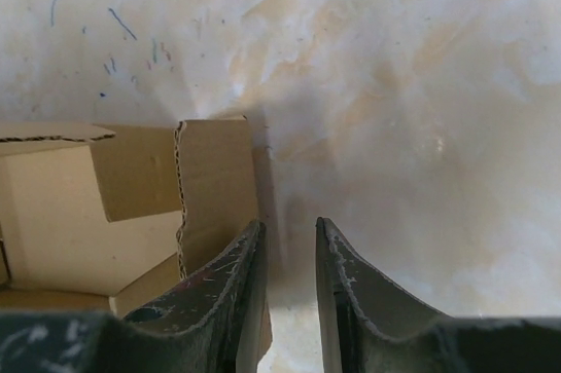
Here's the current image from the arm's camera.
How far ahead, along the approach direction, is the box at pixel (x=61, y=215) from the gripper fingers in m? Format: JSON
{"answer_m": 0.066}
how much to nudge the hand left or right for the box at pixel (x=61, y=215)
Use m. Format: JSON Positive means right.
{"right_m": -0.138}
